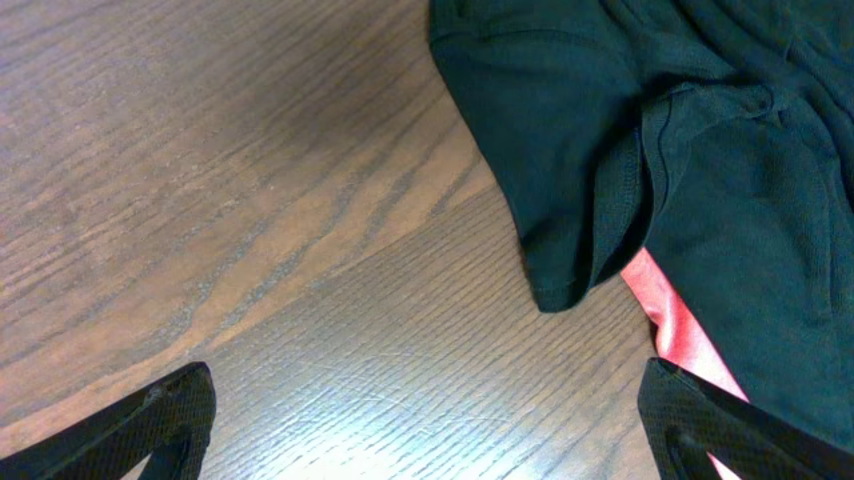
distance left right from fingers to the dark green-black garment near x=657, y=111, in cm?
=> Right 12.7cm
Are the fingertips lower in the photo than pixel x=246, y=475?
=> No
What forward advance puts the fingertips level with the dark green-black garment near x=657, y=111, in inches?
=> About 6.8in
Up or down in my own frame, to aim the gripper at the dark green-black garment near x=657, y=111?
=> Up
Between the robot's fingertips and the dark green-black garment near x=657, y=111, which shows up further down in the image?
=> The robot's fingertips
